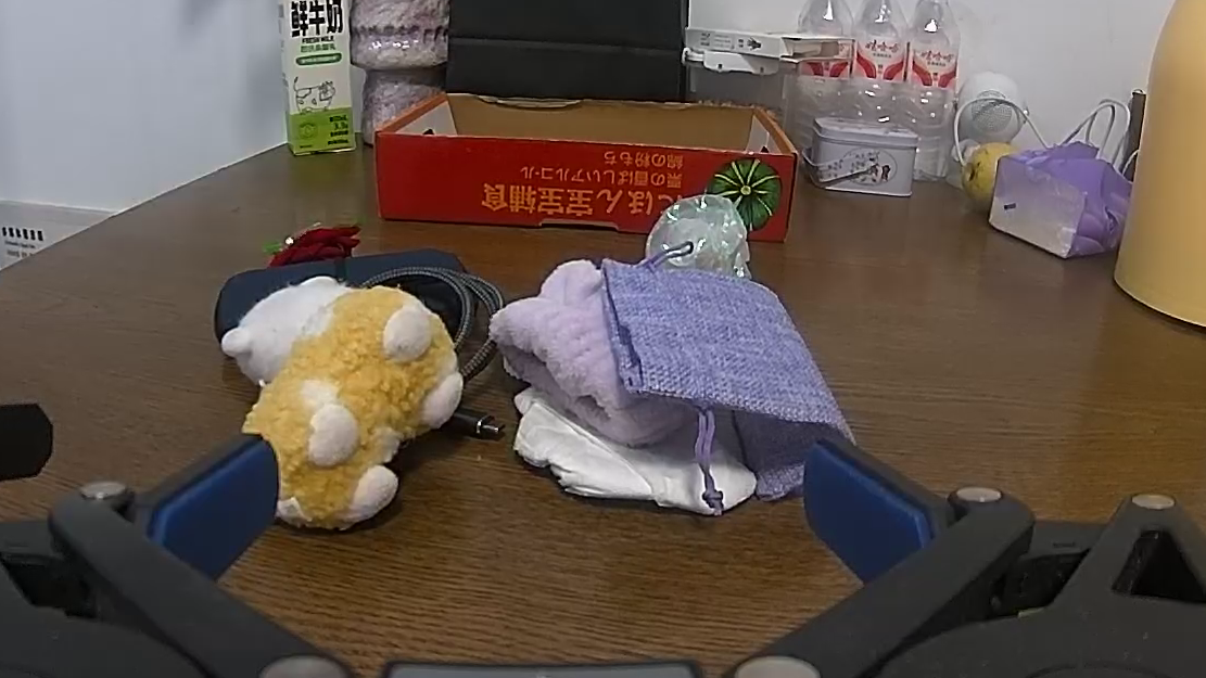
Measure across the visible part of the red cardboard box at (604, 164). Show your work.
Actual size ≈ 32.6 cm
Edge pixels: (375, 151), (794, 176)
Size in the image = √((794 - 375)² + (176 - 151)²) = 420 px
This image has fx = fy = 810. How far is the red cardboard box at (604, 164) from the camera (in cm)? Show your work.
Distance from the camera = focal length · actual size / size in the image = 810 · 32.6 / 420 = 62.9 cm
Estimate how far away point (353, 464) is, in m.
0.275
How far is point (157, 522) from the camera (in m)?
0.093
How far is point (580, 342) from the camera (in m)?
0.324
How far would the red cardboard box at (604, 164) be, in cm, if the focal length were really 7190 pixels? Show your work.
Distance from the camera = focal length · actual size / size in the image = 7190 · 32.6 / 420 = 558.1 cm
